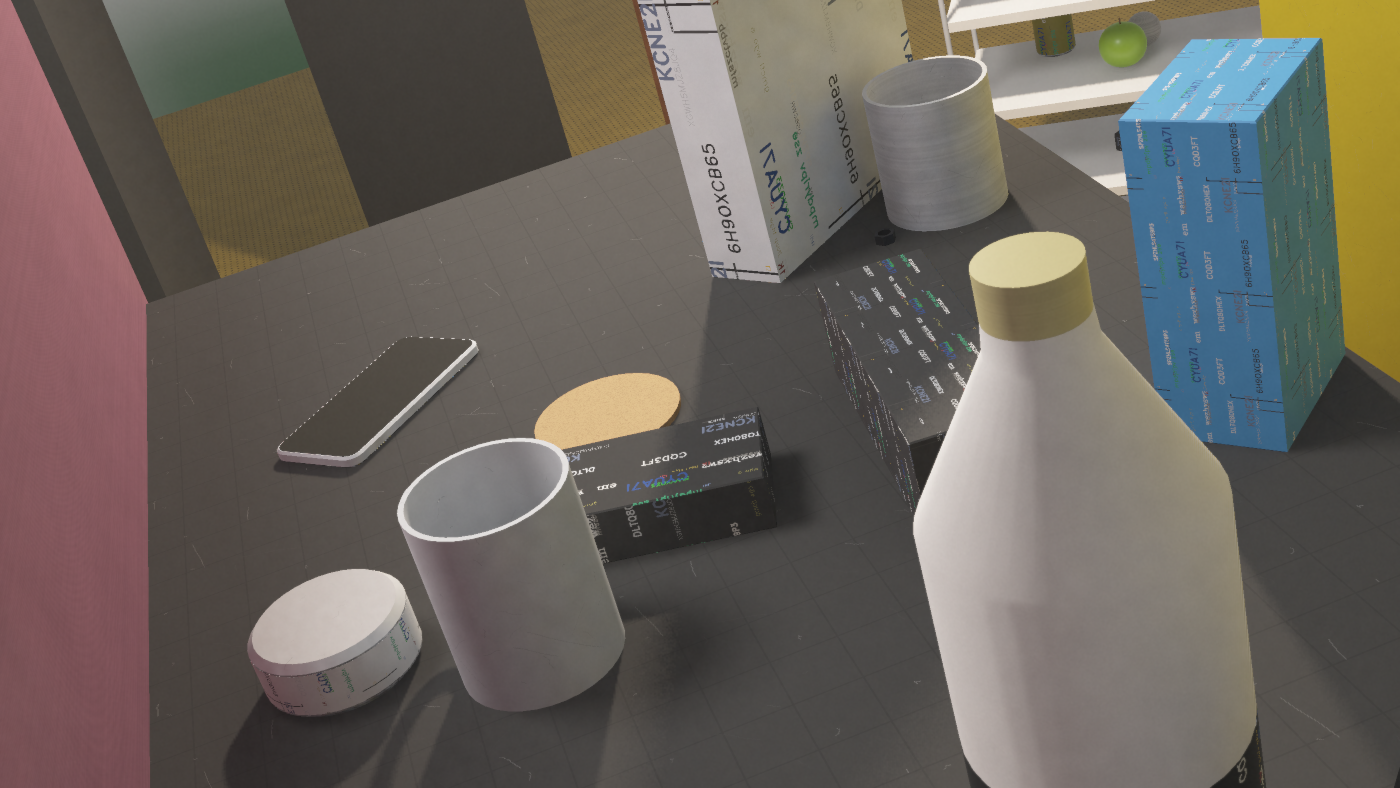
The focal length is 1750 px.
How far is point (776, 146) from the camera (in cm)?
115.6
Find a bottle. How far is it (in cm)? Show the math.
Location: (1082, 555)
Edge pixels: (914, 537), (1232, 500)
Size in the image = √((1232 − 914)² + (537 − 500)²) = 320 px
Actual size ≈ 8.6 cm
Distance = focal length × actual size / size in the image = 1750 × 8.6 / 320 = 47.0 cm
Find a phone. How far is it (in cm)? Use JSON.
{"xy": [377, 402], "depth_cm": 115.6}
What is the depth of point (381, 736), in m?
0.862
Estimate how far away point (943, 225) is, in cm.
118.7
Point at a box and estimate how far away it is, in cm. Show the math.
Location: (1237, 236)
Edge pixels: (1217, 39), (1247, 446)
Size in the image = √((1247 − 1217)² + (446 − 39)²) = 408 px
Actual size ≈ 20.5 cm
Distance = focal length × actual size / size in the image = 1750 × 20.5 / 408 = 87.9 cm
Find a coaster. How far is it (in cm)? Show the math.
Location: (609, 410)
Edge pixels: (536, 423), (678, 392)
Size in the image = √((678 − 536)² + (423 − 392)²) = 145 px
Actual size ≈ 9.0 cm
Distance = focal length × actual size / size in the image = 1750 × 9.0 / 145 = 108.6 cm
